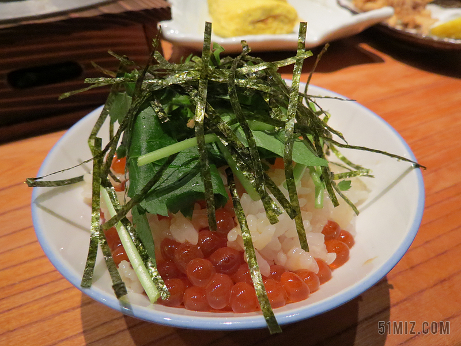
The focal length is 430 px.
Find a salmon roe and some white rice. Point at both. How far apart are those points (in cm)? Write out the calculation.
Salmon roe: pixel (231, 273), depth ≈ 12.7 cm
White rice: pixel (260, 229), depth ≈ 12.6 cm
Difference across the image ≈ 1.6 cm
Depth difference = 12.7 - 12.6 = 0.1 cm
Total distance = sqrt(difference across the image^2 + depth difference^2) = sqrt(1.6^2 + 0.1^2) = 1.6 cm
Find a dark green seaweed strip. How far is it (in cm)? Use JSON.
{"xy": [290, 138], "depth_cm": 12.7}
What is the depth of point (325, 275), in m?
0.129
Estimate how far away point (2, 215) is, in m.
0.176
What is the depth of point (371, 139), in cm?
16.3
